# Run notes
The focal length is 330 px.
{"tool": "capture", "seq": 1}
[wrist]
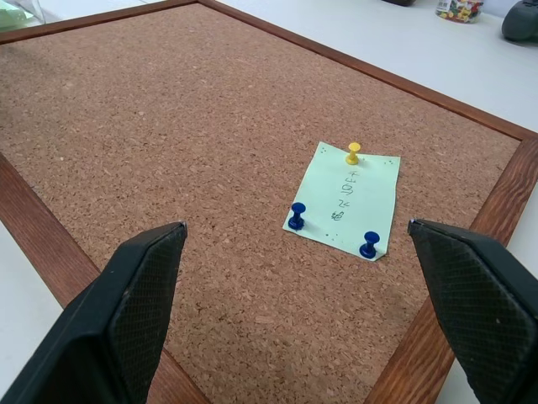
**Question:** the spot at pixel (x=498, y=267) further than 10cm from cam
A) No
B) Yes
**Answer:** A

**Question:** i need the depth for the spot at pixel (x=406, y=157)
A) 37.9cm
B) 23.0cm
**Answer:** B

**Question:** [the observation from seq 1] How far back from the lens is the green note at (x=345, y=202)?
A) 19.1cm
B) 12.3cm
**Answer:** A

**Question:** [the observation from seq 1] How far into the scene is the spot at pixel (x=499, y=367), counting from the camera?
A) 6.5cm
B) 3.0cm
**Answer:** A

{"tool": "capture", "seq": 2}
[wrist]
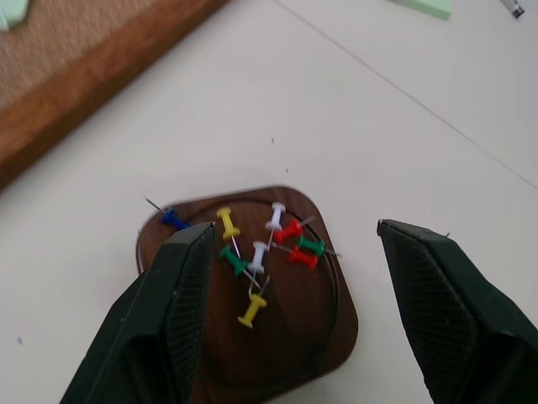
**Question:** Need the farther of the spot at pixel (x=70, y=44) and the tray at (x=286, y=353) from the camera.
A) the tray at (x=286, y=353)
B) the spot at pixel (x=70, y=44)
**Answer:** B

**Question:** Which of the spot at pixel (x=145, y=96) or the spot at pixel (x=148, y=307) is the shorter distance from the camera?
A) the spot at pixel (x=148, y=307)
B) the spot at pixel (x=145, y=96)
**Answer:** A

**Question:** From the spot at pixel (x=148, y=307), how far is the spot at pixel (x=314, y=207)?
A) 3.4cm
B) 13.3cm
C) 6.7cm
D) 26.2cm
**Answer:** B

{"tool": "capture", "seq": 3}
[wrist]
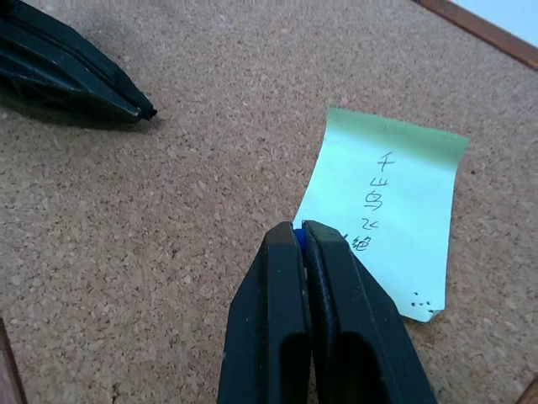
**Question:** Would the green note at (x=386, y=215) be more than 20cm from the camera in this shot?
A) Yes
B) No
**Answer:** B

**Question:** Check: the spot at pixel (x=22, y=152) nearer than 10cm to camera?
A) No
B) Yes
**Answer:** A

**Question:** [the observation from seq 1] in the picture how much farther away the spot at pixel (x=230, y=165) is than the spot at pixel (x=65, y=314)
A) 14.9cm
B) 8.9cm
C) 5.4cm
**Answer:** A

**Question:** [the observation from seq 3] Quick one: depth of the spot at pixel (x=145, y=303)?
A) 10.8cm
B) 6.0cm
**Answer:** A

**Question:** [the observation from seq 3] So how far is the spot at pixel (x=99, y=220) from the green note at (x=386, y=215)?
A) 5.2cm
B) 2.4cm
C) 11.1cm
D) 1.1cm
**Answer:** C

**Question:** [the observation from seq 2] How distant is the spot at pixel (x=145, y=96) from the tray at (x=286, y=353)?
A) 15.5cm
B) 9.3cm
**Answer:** A

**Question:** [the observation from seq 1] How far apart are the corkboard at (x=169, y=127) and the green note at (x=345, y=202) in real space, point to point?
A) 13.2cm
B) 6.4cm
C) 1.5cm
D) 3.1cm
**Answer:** A

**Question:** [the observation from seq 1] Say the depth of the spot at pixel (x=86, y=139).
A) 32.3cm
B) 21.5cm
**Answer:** B

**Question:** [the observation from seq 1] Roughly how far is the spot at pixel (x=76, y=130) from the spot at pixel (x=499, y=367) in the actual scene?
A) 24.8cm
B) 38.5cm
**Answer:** A

